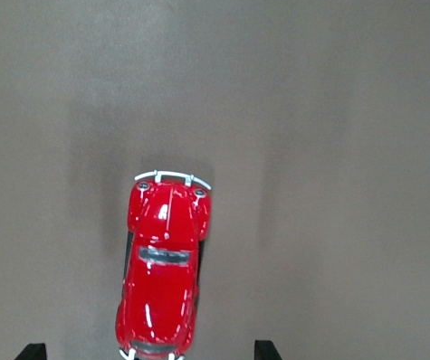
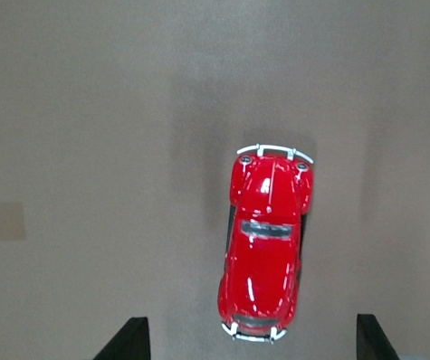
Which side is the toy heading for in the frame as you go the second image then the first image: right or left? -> Left
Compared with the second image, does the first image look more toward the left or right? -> Right
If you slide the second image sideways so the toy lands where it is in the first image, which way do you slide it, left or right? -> Left
